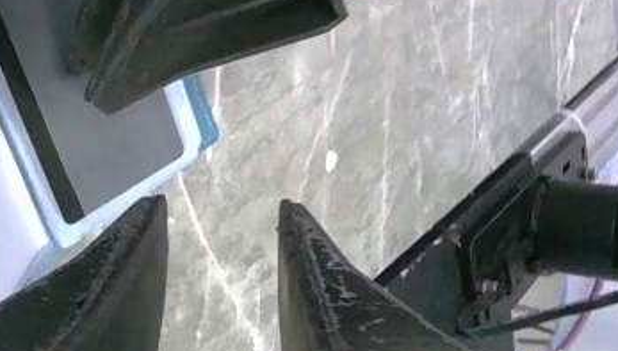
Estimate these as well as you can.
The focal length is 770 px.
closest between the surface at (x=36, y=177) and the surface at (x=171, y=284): surface at (x=36, y=177)
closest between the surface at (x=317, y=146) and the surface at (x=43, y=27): surface at (x=43, y=27)
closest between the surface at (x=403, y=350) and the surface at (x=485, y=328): surface at (x=403, y=350)
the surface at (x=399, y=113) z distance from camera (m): 0.416
